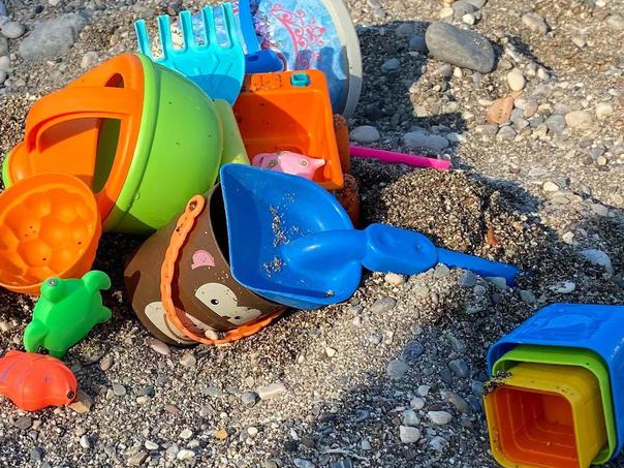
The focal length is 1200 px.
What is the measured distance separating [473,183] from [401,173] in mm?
225

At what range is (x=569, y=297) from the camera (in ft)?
8.40

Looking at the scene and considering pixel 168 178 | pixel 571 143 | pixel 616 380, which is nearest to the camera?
pixel 616 380

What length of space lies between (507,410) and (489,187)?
28.7 inches

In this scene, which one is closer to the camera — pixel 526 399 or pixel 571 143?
pixel 526 399

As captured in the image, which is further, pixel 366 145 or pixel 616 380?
pixel 366 145

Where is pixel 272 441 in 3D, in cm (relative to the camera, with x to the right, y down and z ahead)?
(-7, 39, 228)

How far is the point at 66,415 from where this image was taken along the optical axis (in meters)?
2.40

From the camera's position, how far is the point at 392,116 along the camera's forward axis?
3370 mm

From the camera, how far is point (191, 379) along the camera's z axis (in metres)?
2.47

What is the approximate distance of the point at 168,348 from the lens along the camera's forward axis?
8.33ft

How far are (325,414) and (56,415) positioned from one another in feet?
1.75

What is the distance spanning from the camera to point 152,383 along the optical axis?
97.0 inches

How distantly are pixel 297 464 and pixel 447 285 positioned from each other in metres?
0.51

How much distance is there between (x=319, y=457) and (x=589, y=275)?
0.78 metres

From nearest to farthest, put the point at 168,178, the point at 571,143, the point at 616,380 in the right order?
the point at 616,380 < the point at 168,178 < the point at 571,143

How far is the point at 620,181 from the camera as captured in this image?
3.03 m

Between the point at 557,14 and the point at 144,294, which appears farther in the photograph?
the point at 557,14

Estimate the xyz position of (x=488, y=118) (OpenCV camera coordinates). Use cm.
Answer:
(49, -32, 332)

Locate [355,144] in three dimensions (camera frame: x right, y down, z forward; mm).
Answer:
(117, -239, 3175)

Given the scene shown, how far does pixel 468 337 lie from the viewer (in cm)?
244

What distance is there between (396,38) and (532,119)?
1.86 feet

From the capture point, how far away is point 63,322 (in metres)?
2.41
